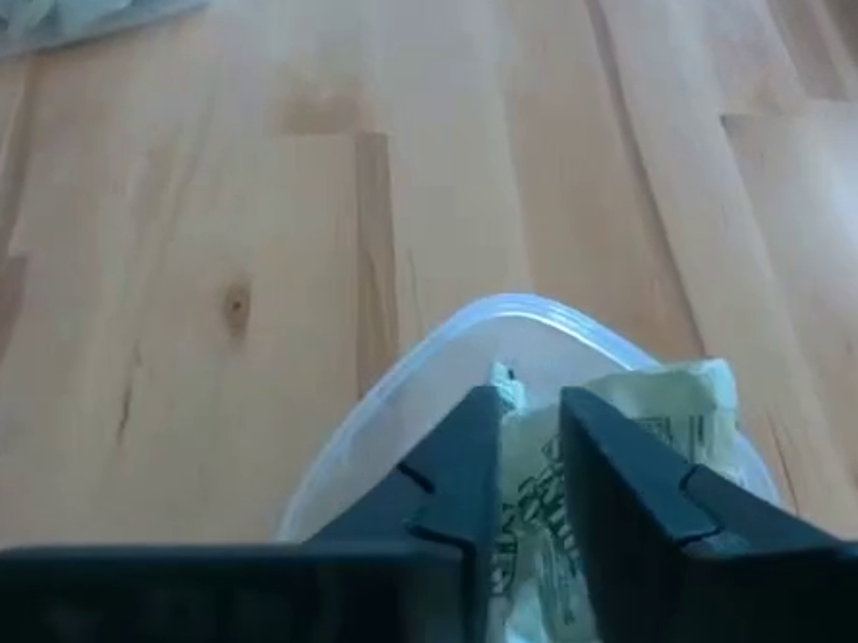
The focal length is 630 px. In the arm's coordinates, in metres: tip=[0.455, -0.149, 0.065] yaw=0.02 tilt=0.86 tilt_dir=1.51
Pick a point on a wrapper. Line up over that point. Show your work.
Wrapper: pixel (690, 404)
Going straight down, the gripper lands at: (525, 452)
Error right in the image ≈ 0.032 m
Error up in the image ≈ 0.008 m
Image right, in the arm's axes = (cos(yaw), sin(yaw)) = (cos(0.02), sin(0.02)) = (1.000, 0.020)
Image up, in the arm's axes = (-sin(yaw), cos(yaw)) = (-0.020, 1.000)
Move = error right × image right + error up × image up = 0.032 × (1.000, 0.020) + 0.008 × (-0.020, 1.000) = (0.032, 0.009) m
Target = tip + move = (0.455, -0.149) + (0.032, 0.009) = (0.487, -0.140) m
Length of the move = √(0.032² + 0.009²) = 0.033 m
Lined up before the move (within 0.02 m)? 0.033 ≥ 0.02, so no
